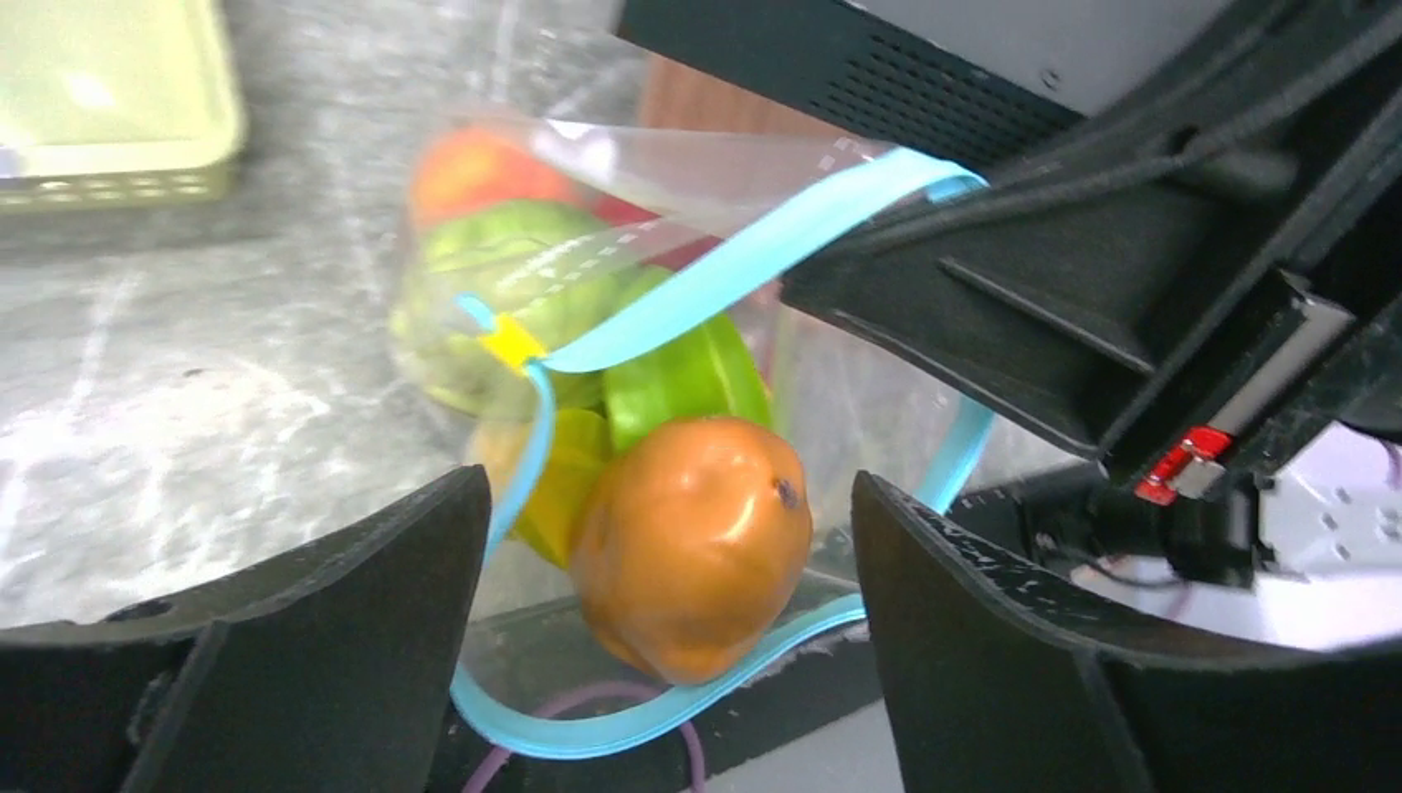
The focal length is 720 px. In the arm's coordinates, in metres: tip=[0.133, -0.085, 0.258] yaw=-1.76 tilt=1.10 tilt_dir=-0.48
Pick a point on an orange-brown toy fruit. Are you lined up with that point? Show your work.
Orange-brown toy fruit: pixel (693, 537)
Spot straight below the gripper: (540, 488)
Error right in the picture ≈ 0.018 m
Error up in the picture ≈ -0.013 m
Picture right, in the arm's axes = (cos(yaw), sin(yaw)) = (cos(-1.76), sin(-1.76)) = (-0.188, -0.982)
Picture up, in the arm's axes = (-sin(yaw), cos(yaw)) = (0.982, -0.188)
Move = error right × picture right + error up × picture up = 0.018 × (-0.188, -0.982) + (-0.013) × (0.982, -0.188) = (-0.016, -0.015) m
Target = tip + move = (0.133, -0.085) + (-0.016, -0.015) = (0.117, -0.100) m
Length of the move = √((-0.016)² + (-0.015)²) = 0.022 m
Lined up (within 0.02 m)? 0.022 ≥ 0.02, so no
